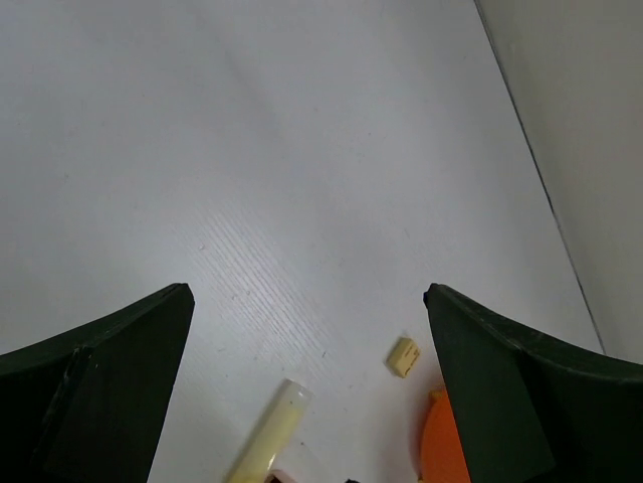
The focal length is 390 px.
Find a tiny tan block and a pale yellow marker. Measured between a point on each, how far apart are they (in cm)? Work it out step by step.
Tiny tan block: pixel (405, 354), depth ≈ 37.6 cm
Pale yellow marker: pixel (273, 433), depth ≈ 29.4 cm
Gap in the image plane ≈ 12.1 cm
Depth gap = 37.6 - 29.4 = 8.2 cm
Distance = √(gap in the image plane² + depth gap²) = √(12.1² + 8.2²) = 14.6 cm
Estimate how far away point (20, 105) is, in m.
0.216
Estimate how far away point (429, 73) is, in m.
0.419
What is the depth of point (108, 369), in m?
0.093
